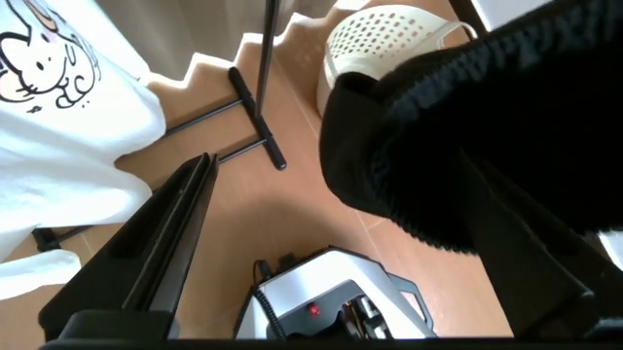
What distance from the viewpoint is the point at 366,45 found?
1118mm

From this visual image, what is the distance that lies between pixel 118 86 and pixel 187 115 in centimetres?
54.7

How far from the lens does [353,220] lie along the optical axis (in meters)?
1.14

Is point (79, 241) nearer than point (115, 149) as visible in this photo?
No

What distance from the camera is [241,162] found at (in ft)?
3.63

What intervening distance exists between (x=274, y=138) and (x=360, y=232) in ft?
1.50

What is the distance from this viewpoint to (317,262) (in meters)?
0.89

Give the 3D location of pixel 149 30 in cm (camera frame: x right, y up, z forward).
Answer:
(-38.9, 36.0, 78.1)

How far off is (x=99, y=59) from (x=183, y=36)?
50.6 centimetres

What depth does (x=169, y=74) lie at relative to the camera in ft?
3.30

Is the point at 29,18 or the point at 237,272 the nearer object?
the point at 29,18

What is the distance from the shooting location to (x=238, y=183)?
1.09m

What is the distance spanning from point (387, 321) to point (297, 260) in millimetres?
347

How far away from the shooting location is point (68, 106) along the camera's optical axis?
43.7cm

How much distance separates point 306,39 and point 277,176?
55.9 cm

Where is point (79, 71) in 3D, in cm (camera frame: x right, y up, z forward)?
(-31.1, 14.3, 43.0)

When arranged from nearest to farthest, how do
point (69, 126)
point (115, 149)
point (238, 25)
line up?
point (69, 126)
point (115, 149)
point (238, 25)

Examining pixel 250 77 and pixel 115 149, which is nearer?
pixel 115 149

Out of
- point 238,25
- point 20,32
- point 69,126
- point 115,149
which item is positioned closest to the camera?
point 20,32

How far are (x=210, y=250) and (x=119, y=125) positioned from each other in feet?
1.90

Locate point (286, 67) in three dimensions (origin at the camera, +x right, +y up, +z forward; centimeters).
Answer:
(-7.5, 41.1, 120.3)

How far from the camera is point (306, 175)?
1140 millimetres

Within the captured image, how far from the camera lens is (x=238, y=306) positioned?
1.04 meters
